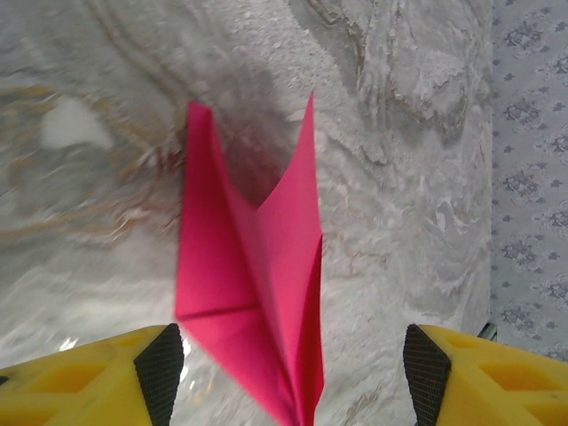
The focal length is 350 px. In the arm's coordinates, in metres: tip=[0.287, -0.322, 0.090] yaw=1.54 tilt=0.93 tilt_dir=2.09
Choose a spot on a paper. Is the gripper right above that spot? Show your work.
Paper: pixel (247, 297)
Spot straight below the gripper: (155, 297)
Offset right in the image ~ 0.049 m
Offset up in the image ~ -0.008 m
Image right, in the arm's axes = (cos(yaw), sin(yaw)) = (cos(1.54), sin(1.54)) = (0.031, 1.000)
Image up, in the arm's axes = (-sin(yaw), cos(yaw)) = (-1.000, 0.031)
Move = offset right * image right + offset up * image up = 0.049 * (0.031, 1.000) + (-0.008) * (-1.000, 0.031) = (0.010, 0.049) m
Target = tip + move = (0.287, -0.322) + (0.010, 0.049) = (0.297, -0.273) m
Length of the move = sqrt(0.010**2 + 0.049**2) = 0.050 m
Lined up (within 0.02 m)? 0.050 >= 0.02, so no
